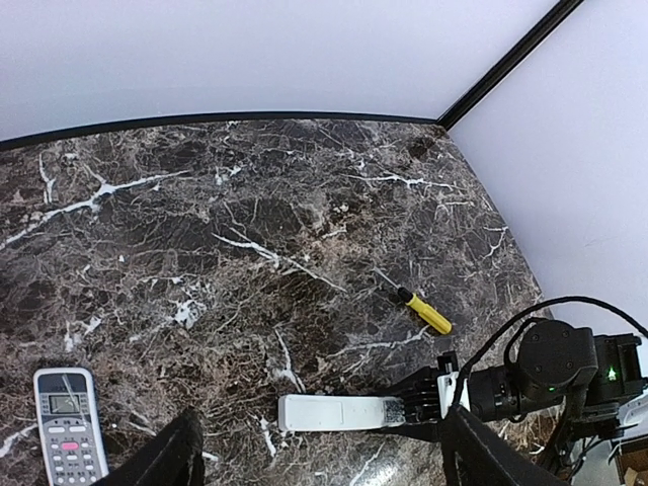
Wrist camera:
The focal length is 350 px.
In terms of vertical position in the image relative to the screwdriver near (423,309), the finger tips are further down.
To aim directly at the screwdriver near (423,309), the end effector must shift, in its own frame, down.
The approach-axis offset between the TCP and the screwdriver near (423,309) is 0.311 metres.
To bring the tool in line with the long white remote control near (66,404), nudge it left.
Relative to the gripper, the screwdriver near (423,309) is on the right.
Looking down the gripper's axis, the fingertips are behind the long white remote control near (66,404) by 0.076 metres.
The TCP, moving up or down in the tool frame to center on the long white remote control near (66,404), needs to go 0.117 metres down.
